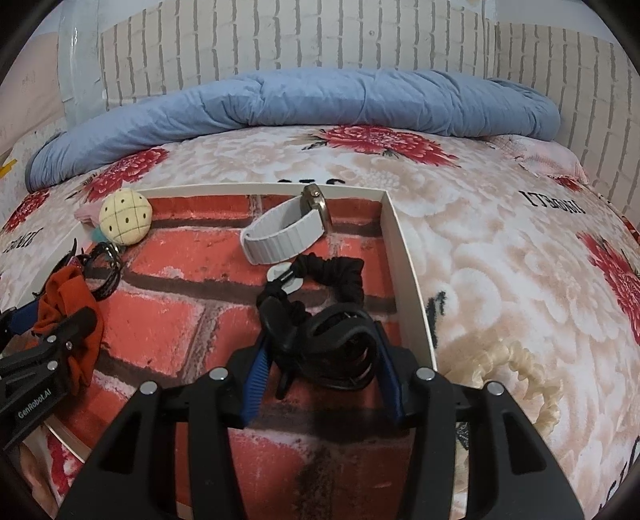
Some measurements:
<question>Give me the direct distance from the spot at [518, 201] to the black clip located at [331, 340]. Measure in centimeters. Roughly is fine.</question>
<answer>37 cm</answer>
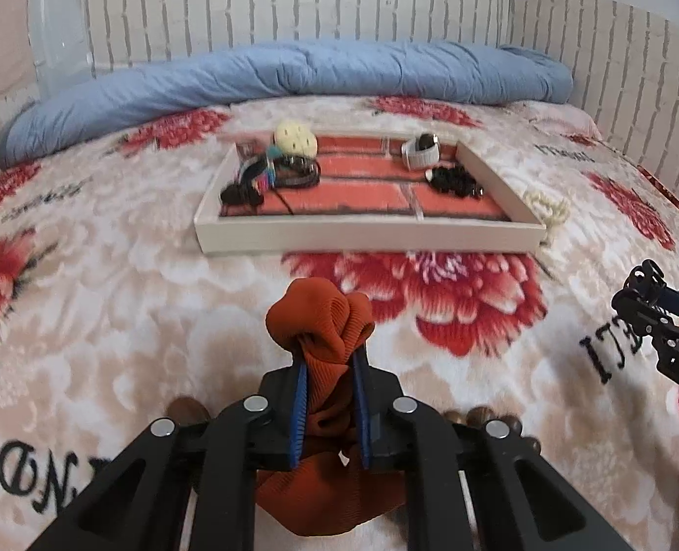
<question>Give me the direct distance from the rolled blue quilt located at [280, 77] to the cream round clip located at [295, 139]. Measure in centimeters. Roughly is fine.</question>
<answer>44 cm</answer>
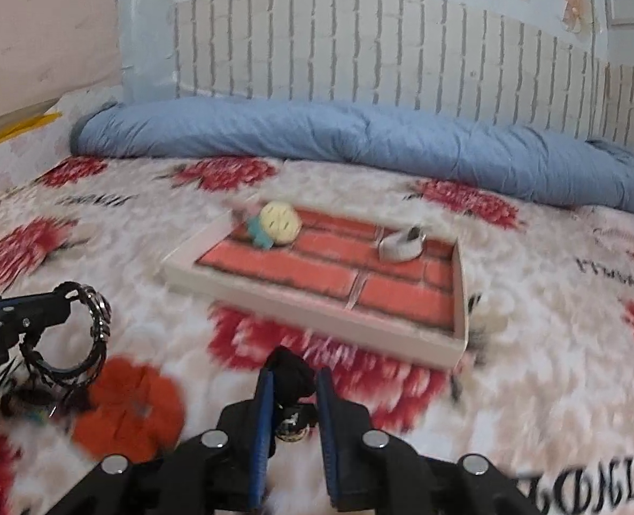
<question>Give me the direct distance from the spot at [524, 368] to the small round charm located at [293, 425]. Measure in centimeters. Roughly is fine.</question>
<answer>30 cm</answer>
